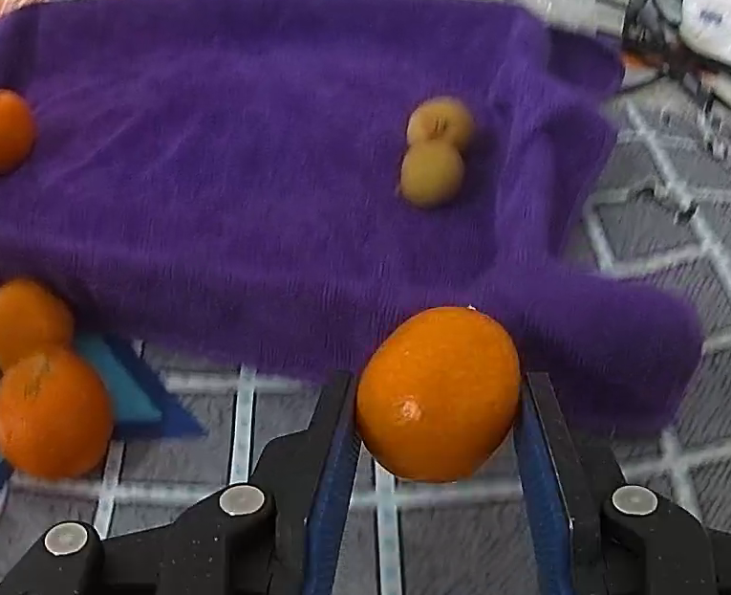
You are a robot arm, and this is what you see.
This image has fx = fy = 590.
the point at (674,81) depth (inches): 11.6
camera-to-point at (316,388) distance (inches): 7.2
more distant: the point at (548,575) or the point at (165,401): point at (165,401)
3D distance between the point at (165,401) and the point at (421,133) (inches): 5.5
